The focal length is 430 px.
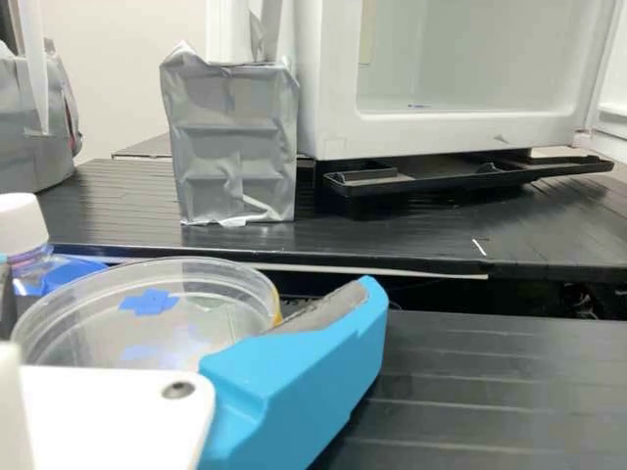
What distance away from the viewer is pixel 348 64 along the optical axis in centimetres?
32.9

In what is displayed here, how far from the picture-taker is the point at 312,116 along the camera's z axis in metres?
0.339

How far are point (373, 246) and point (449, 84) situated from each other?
1.391 ft

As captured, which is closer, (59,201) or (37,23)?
(37,23)

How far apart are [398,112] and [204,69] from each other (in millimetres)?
172

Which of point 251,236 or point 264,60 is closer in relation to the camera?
point 251,236

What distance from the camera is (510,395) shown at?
156mm

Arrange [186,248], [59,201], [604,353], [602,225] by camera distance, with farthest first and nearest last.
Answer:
[59,201]
[602,225]
[186,248]
[604,353]

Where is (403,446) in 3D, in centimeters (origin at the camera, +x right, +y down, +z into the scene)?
(2.7, 6.6, 13.4)

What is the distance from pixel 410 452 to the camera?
5.21 inches

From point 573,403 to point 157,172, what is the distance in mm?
442

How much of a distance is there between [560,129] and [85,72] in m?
1.039

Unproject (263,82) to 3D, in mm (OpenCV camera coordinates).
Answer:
(-37, -105, 294)

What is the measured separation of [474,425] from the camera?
143mm

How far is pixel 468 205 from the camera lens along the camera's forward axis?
377mm

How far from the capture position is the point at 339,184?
1.060 ft

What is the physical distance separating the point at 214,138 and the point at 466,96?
0.412 m

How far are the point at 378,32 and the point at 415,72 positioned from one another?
8.5 cm

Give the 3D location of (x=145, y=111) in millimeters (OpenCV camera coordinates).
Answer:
(-423, -305, 1058)

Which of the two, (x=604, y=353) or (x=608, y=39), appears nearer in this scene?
(x=604, y=353)

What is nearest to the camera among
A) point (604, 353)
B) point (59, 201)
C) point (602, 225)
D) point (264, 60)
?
point (604, 353)

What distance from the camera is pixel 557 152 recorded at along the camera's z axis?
49.0 centimetres

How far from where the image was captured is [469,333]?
0.189 metres
